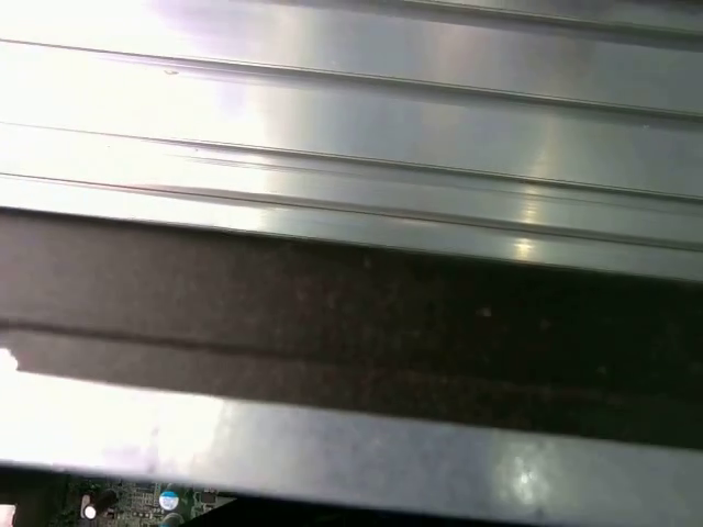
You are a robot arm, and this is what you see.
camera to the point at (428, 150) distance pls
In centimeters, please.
About 21.1 cm from the camera.
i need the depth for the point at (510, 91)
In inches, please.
About 8.2 in from the camera.
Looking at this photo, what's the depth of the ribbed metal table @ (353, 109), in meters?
Roughly 0.209 m from the viewpoint.
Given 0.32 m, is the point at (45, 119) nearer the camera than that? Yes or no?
Yes.
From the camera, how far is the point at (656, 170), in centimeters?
21.2 cm or so.
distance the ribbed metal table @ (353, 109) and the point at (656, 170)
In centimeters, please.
I'd say 15.2 cm.
